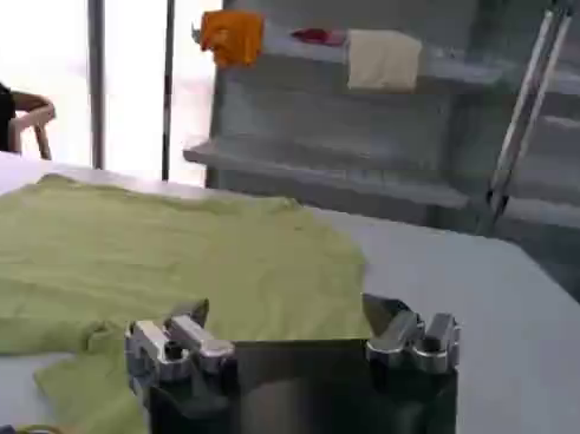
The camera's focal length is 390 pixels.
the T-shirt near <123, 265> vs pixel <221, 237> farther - pixel <221, 237>
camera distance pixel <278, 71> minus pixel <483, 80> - 0.4 metres
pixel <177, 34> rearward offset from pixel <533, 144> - 0.2 metres
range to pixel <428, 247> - 0.6 metres
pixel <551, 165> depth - 1.5 metres
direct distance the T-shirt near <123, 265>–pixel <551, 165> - 1.6 metres
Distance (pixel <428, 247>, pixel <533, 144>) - 1.1 metres
